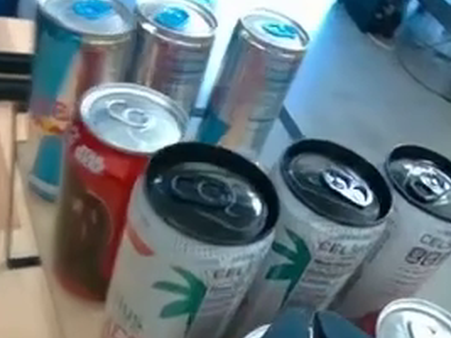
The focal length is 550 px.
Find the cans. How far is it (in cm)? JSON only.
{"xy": [181, 267], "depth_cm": 20.0}
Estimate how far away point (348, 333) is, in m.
0.093
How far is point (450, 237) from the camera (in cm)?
25.8
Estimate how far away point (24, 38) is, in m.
0.749
